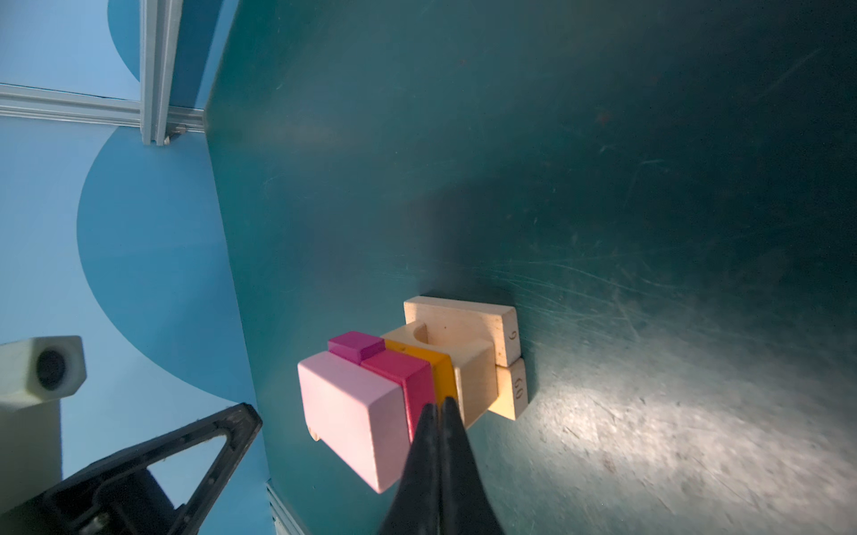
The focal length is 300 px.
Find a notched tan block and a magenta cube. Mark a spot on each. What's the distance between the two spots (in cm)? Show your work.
Notched tan block: at (513, 400), depth: about 14.9 cm
Magenta cube: at (355, 346), depth: about 13.4 cm
Offset in the image plane: about 8.0 cm
Depth offset = 14.9 - 13.4 = 1.5 cm
Straight-line distance = sqrt(offset in the image plane^2 + depth offset^2) = sqrt(8.0^2 + 1.5^2) = 8.1 cm
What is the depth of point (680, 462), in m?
0.115
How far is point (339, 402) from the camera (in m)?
0.111
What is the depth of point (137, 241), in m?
0.539
